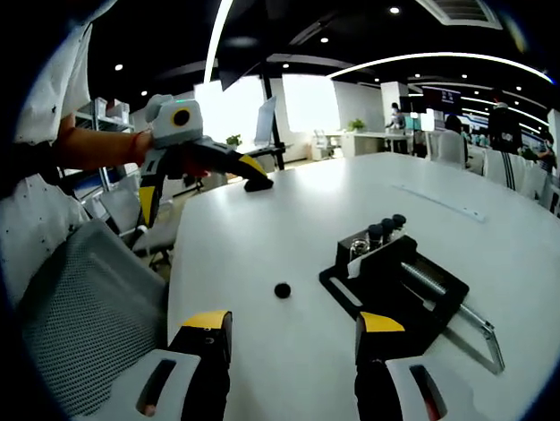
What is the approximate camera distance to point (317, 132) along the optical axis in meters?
4.58

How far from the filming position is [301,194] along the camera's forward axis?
19.77 inches

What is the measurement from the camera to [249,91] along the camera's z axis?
13.147 ft

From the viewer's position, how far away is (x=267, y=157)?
1244mm

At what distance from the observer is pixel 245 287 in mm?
225

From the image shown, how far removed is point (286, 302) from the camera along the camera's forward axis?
7.61 inches

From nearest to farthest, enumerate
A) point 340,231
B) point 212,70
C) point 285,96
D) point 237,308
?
point 237,308 → point 340,231 → point 212,70 → point 285,96

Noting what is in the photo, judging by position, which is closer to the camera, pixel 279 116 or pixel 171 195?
pixel 171 195

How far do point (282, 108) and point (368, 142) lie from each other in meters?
2.35

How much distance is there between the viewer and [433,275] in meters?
0.14

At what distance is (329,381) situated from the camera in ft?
0.34

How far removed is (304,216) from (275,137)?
2.341ft

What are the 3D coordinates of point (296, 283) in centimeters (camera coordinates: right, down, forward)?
(2.0, 8.9, 21.9)

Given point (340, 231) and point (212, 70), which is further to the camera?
point (212, 70)

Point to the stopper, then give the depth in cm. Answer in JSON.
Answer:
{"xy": [281, 289], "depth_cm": 19.9}

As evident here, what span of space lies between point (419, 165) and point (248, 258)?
0.87 metres

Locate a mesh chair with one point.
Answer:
(85,301)

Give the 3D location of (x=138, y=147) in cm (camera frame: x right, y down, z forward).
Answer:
(-23.7, -11.0, 23.9)

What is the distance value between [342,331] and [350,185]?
446 millimetres
